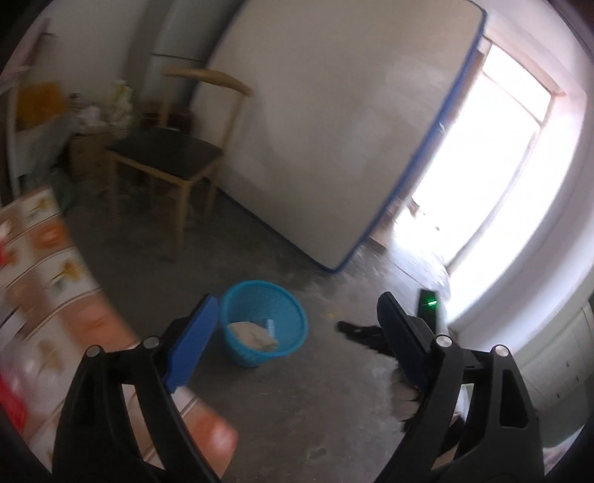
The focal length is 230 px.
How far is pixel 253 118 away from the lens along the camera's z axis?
43.99 inches

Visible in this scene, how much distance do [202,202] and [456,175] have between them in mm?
2662

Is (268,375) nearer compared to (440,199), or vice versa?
(268,375)

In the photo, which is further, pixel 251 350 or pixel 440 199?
pixel 440 199

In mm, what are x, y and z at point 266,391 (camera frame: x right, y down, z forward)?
(-101, 495, 605)

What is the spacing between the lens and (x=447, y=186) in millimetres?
2292

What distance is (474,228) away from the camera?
1.991 metres

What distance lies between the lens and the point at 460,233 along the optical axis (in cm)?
223.5

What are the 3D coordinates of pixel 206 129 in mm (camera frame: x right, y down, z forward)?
(-591, -699, 1281)

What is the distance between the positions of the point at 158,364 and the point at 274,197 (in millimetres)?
1183

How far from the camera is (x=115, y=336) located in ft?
0.606

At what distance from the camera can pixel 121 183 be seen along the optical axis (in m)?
1.016

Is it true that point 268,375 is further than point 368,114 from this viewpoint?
No

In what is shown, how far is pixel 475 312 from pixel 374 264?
0.853m

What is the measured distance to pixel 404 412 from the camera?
0.206m

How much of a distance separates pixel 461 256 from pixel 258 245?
209.4cm

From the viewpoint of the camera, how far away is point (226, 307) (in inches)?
22.69
